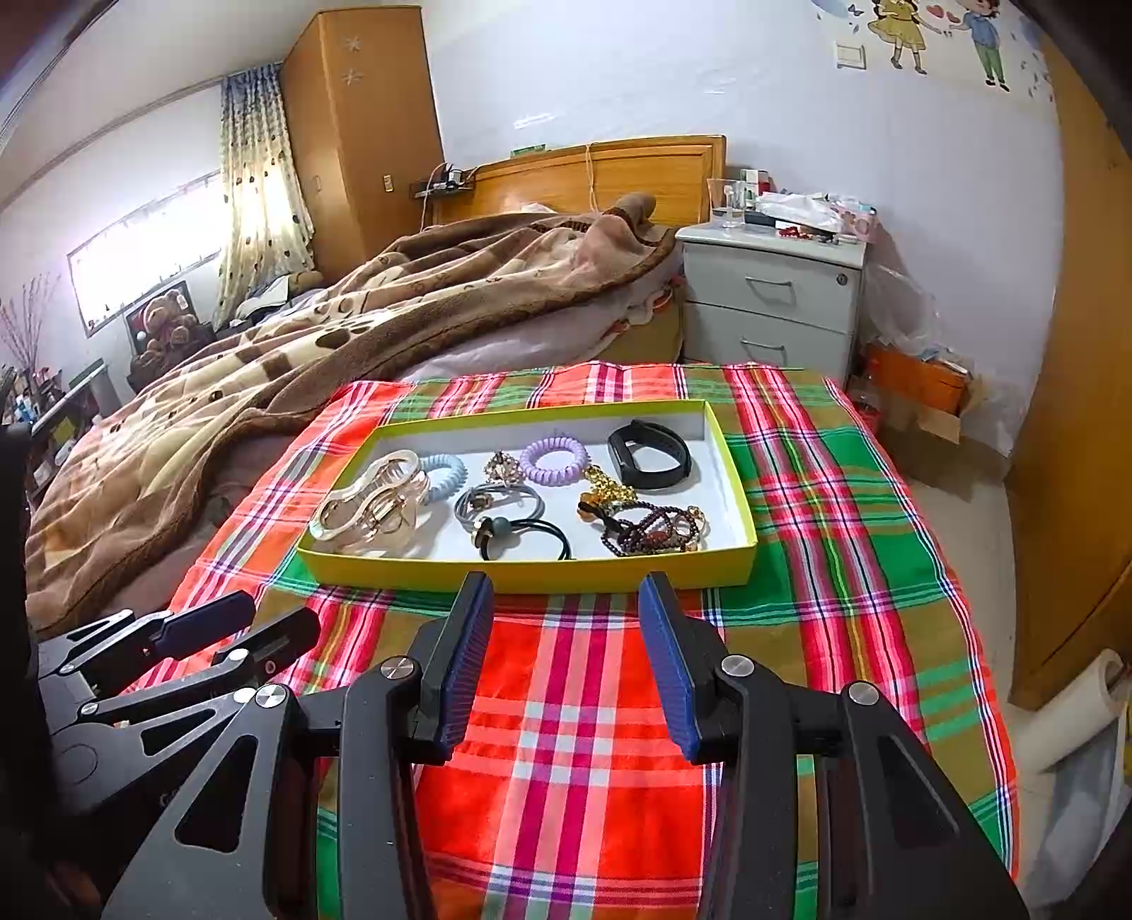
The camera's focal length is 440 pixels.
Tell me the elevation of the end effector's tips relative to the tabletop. The tips are 90 mm up.
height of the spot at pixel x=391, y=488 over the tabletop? It's 37 mm up.
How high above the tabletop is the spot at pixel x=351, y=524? It's 34 mm up.
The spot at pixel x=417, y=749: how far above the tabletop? Its height is 126 mm.
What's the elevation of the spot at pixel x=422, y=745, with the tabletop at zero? It's 127 mm up.
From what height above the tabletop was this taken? It's 200 mm up.
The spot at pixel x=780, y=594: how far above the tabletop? It's 0 mm up.
